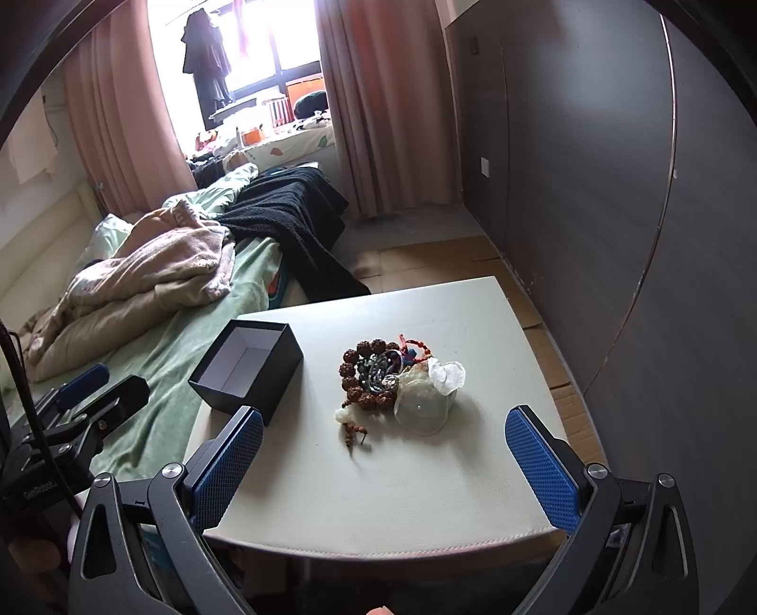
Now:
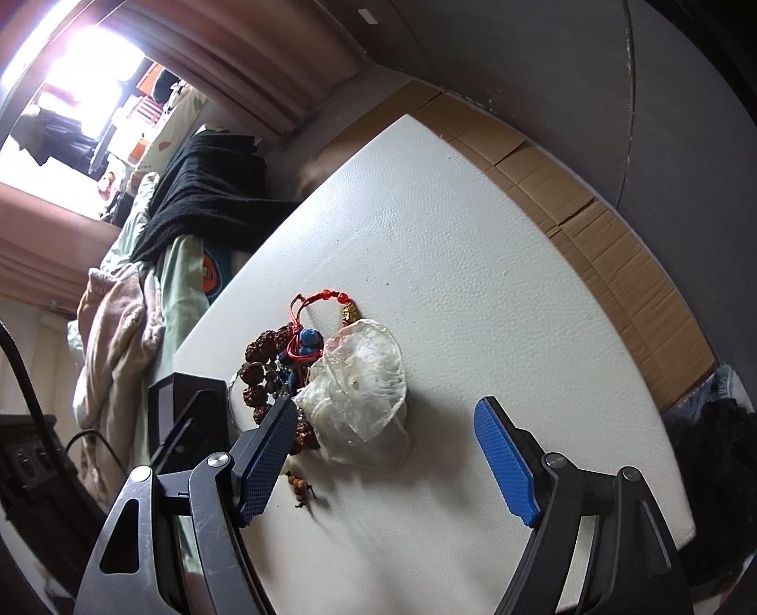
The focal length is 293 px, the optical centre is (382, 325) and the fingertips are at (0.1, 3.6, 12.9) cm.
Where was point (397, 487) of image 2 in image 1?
[426, 445]
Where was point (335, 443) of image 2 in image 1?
[402, 408]
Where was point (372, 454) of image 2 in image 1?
[421, 421]
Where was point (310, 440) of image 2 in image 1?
[385, 403]
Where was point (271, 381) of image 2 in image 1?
[361, 367]
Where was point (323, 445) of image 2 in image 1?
[397, 406]
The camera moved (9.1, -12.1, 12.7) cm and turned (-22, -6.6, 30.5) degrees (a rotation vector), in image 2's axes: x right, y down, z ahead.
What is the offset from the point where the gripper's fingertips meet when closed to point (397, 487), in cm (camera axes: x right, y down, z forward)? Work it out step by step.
Same point in image 1: (426, 445)
Lens distortion: large, but it mostly cancels out here
Without the rotation = (426, 445) rotated by (22, 6.6, -30.5) degrees = (481, 287)
Parallax in y = 287 - 487 = -200 px
Pixels from centre = 287 - 325 = -38 px
Depth = (focal length * move down - pixels from centre * move ahead) / parallax = (293 * (-12.1) - (-38) * 12.7) / (-200) = (-3545.3 - (-482.6)) / (-200) = -3062.7 / (-200) = 15.3 cm
Right of the camera ~ 0.9 cm
Down from the camera ~ 9.5 cm
Offset = (right, down, depth) - fingertips = (0.9, 9.5, 15.3) - (0.1, 3.6, 12.9) = (0.8, 5.9, 2.4) cm
Between the fingers? no
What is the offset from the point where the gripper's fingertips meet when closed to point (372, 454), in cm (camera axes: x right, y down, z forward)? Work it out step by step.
Same point in image 1: (421, 421)
Lens distortion: small
Without the rotation = (421, 421) rotated by (22, 6.6, -30.5) degrees = (467, 270)
Parallax in y = 270 - 454 = -184 px
Pixels from centre = 270 - 325 = -55 px
Depth = (focal length * move down - pixels from centre * move ahead) / parallax = (293 * (-12.1) - (-55) * 12.7) / (-184) = (-3545.3 - (-698.5)) / (-184) = -2846.8 / (-184) = 15.5 cm
Right of the camera ~ -0.6 cm
Down from the camera ~ 7.4 cm
Offset = (right, down, depth) - fingertips = (-0.6, 7.4, 15.5) - (0.1, 3.6, 12.9) = (-0.7, 3.8, 2.6) cm
Between the fingers? no
